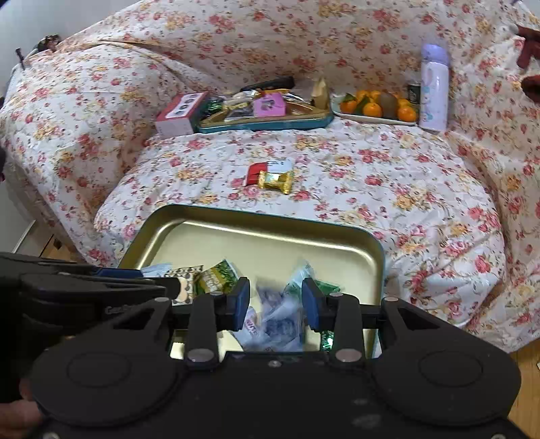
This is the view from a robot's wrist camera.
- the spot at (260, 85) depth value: 574 mm
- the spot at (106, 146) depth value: 432 mm
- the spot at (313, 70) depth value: 541 mm
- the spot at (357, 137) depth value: 442 mm
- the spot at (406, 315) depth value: 76 mm
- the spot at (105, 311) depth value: 88 mm
